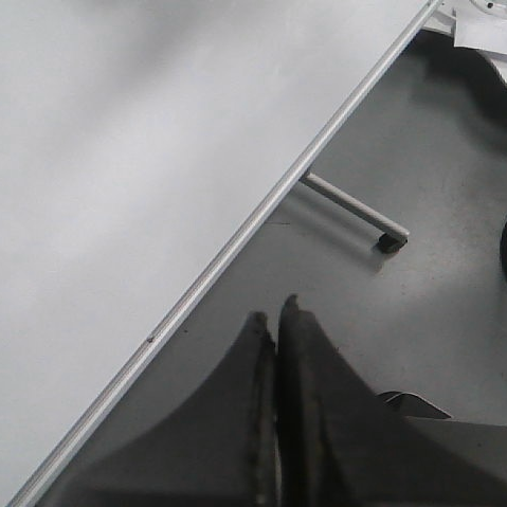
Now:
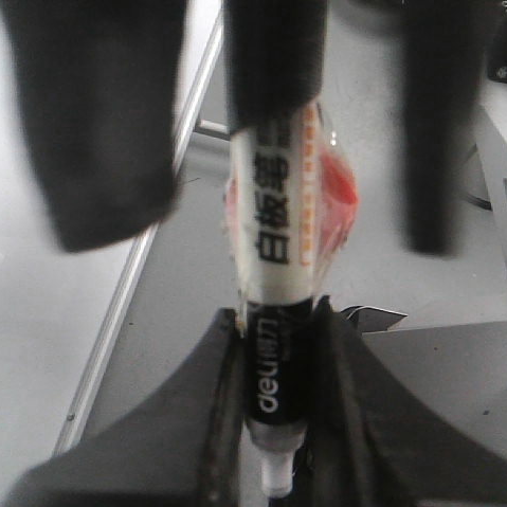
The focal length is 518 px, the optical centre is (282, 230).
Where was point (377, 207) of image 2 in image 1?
[450, 306]
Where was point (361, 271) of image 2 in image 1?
[417, 361]
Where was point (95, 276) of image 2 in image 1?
[211, 233]
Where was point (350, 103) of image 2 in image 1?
[452, 201]
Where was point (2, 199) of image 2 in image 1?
[172, 138]
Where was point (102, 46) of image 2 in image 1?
moved
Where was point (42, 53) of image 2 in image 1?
moved
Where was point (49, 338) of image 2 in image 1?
[160, 265]
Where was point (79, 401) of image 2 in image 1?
[163, 330]
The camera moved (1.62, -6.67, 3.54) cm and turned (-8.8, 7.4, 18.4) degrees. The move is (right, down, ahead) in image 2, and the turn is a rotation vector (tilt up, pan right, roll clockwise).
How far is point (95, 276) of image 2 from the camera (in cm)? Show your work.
Match in image 1: (211, 233)
Lens distortion: small
Corrected for the turn = (211, 233) rotated by (8.8, -7.4, -18.4) degrees = (133, 187)
Shift in y = 187 - 276 = -89 px
Pixels from centre = 187 - 230 = -43 px
Depth = (focal length * move down - pixels from centre * move ahead) / shift = (518 * (-6.67) - (-43) * 3.54) / (-89) = (-3455.06 - (-152.22)) / (-89) = -3302.84 / (-89) = 37.1 cm
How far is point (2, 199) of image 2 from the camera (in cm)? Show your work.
Match in image 1: (172, 138)
Lens distortion: small
Corrected for the turn = (172, 138) rotated by (8.8, -7.4, -18.4) degrees = (56, 103)
Shift in y = 103 - 199 = -96 px
Pixels from centre = 103 - 230 = -127 px
Depth = (focal length * move down - pixels from centre * move ahead) / shift = (518 * (-6.67) - (-127) * 3.54) / (-96) = (-3455.06 - (-449.58)) / (-96) = -3005.48 / (-96) = 31.3 cm
